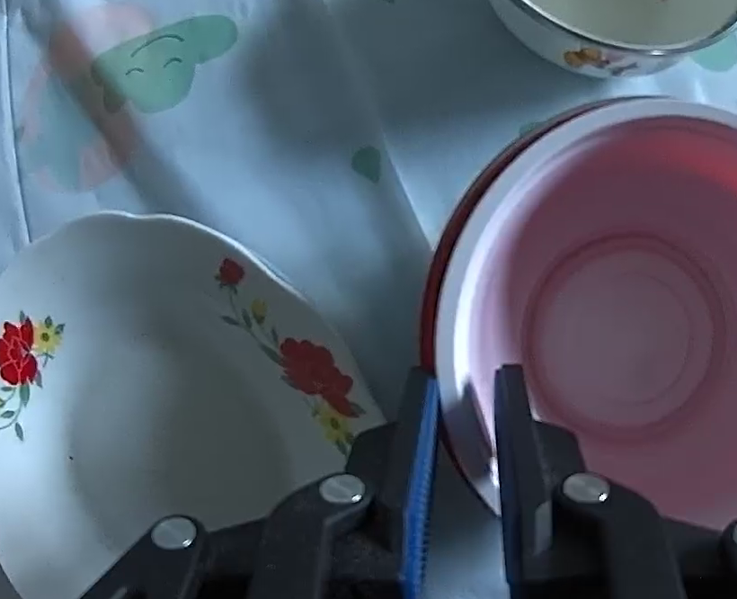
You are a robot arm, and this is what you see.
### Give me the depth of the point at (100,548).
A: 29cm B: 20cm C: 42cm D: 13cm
B

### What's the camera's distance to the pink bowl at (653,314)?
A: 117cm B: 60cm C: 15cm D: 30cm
C

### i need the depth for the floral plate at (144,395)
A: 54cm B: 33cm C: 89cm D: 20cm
D

